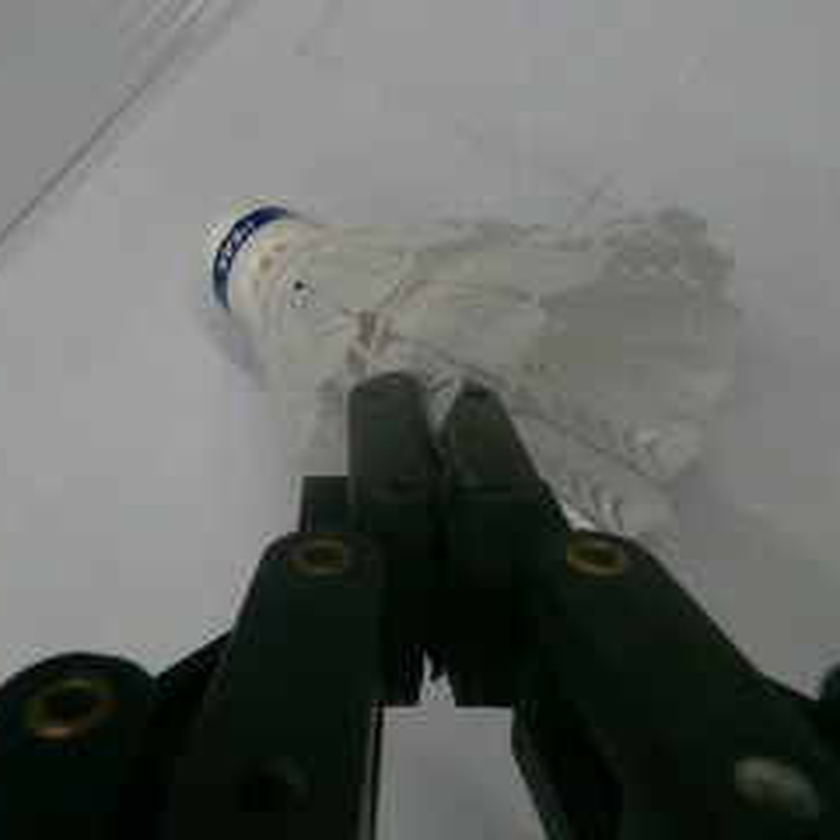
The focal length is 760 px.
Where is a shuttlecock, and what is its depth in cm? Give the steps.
Pixel: (621, 372)
Opposite edges: (263, 369), (725, 373)
Apparent size = √((725 - 263)² + (373 - 369)²) = 462 px
Actual size ≈ 7.5 cm
Depth = focal length × actual size / apparent size = 760 × 7.5 / 462 = 12.3 cm
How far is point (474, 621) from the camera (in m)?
0.079
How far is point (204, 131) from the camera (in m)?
0.201
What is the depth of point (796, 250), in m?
0.147
